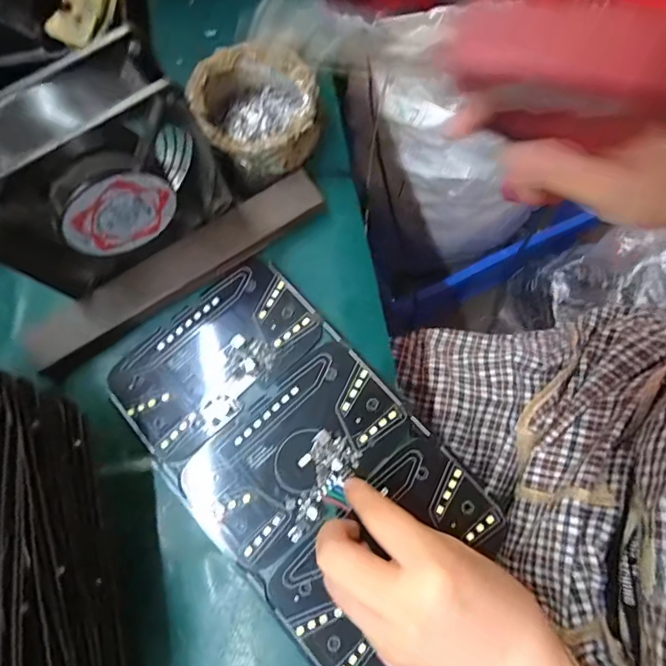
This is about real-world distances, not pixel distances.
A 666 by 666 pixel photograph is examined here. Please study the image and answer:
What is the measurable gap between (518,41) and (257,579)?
11.18 inches

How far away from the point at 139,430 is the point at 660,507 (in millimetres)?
281

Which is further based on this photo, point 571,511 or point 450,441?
point 450,441

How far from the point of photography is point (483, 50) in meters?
0.161

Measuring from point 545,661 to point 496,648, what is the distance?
0.090 ft

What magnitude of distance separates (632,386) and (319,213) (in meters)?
0.275

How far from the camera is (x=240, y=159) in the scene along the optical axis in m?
0.278

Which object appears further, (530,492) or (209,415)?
(530,492)

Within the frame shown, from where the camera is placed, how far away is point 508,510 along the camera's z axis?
354mm

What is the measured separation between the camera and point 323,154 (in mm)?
316

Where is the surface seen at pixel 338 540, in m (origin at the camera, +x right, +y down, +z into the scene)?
(0.003, 0.098, 0.208)

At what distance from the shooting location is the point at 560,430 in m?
0.352

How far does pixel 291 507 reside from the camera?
0.259 m

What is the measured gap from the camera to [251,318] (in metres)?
0.286

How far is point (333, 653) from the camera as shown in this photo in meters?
0.241

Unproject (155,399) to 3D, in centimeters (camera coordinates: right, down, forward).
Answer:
(-11.2, 4.2, 27.7)

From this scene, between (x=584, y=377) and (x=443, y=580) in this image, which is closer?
(x=443, y=580)

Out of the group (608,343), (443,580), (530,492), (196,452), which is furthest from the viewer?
(608,343)

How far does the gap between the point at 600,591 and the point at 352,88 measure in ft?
1.709

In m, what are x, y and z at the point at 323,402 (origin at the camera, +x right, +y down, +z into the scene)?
(-0.006, 0.043, 0.273)

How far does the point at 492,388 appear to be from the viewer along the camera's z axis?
370mm

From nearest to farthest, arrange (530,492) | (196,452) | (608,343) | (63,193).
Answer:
1. (63,193)
2. (196,452)
3. (530,492)
4. (608,343)

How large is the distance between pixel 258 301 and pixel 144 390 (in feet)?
0.299
